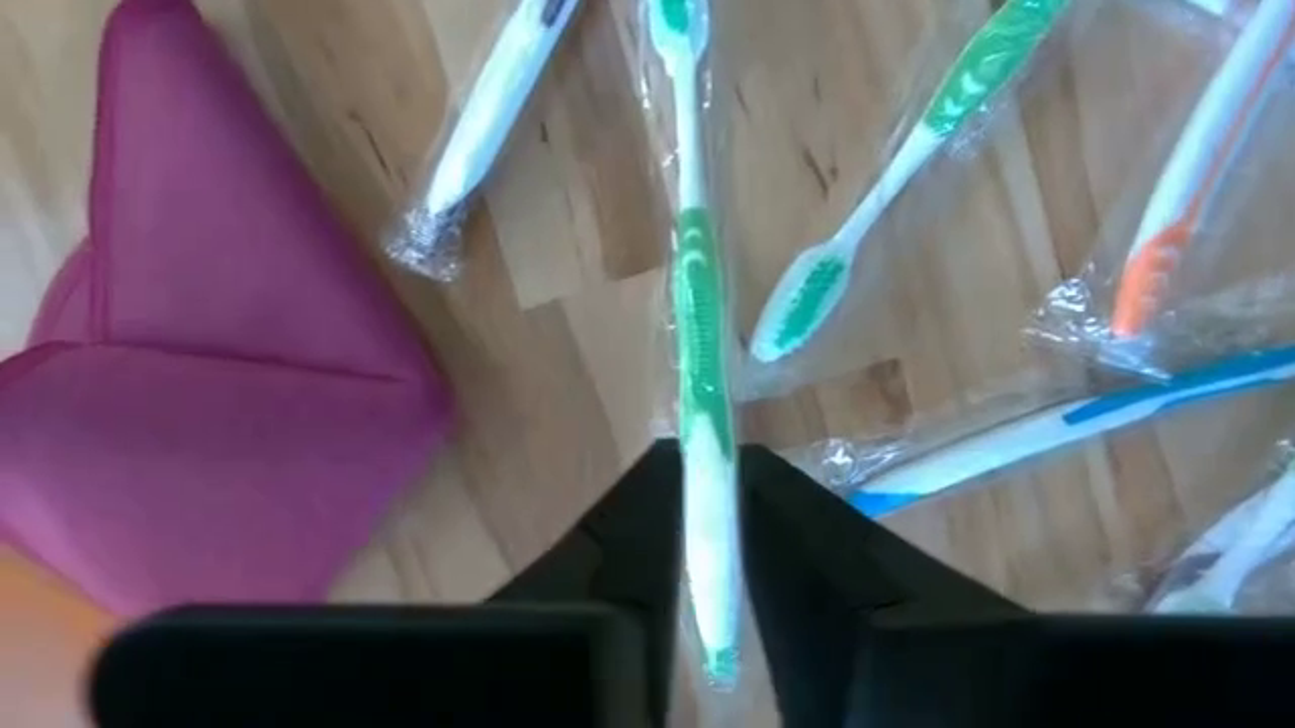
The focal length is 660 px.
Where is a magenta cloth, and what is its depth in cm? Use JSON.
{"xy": [205, 385], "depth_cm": 15.1}
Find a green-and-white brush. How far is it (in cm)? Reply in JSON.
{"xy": [699, 344], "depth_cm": 16.0}
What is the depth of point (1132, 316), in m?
0.155
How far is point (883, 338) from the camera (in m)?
0.163
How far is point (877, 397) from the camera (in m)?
0.164
